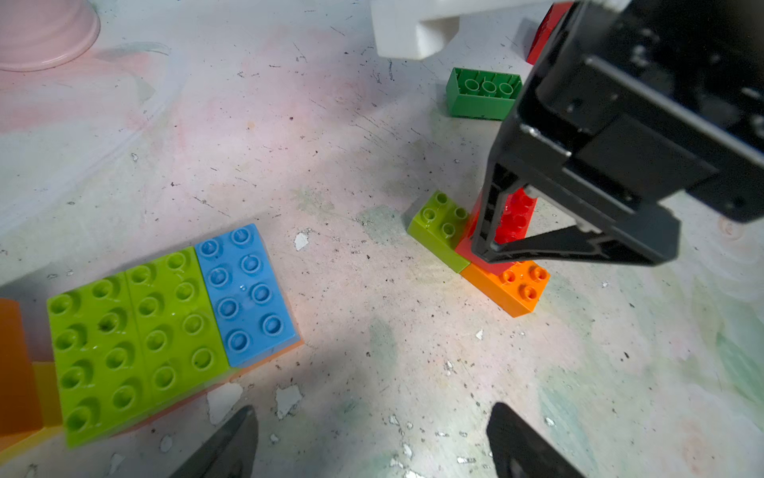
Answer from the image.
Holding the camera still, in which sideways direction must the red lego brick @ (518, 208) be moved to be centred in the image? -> Left
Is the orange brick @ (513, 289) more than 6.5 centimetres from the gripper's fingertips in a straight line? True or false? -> True
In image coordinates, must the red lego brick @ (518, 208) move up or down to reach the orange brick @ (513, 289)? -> Down
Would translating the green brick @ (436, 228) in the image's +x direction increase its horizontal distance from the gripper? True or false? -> True
